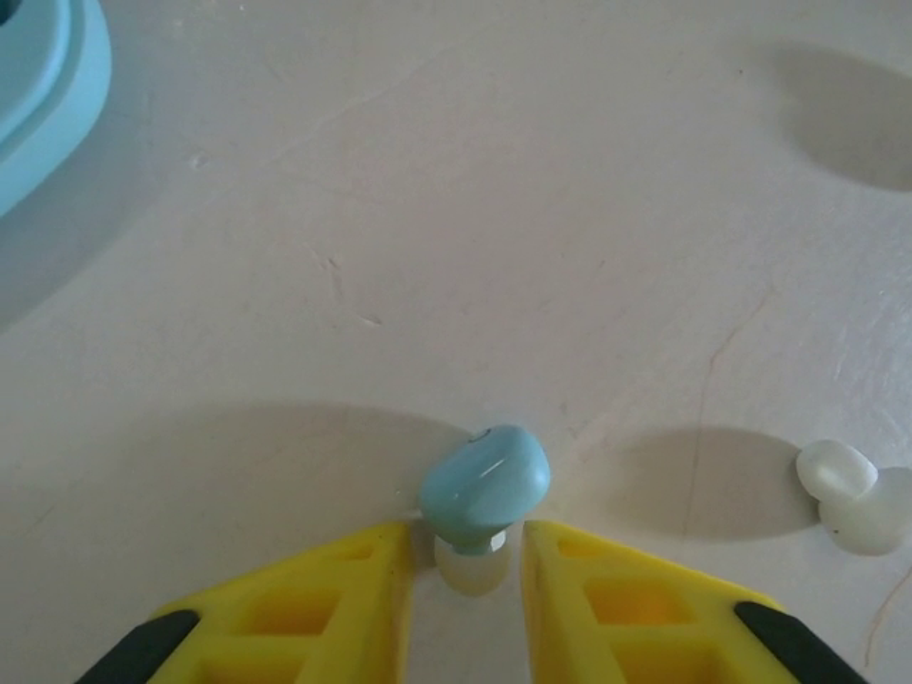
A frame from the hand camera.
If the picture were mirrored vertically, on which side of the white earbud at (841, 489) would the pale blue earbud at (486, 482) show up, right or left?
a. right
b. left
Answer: b. left
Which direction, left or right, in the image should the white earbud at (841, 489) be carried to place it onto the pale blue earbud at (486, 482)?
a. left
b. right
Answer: a. left
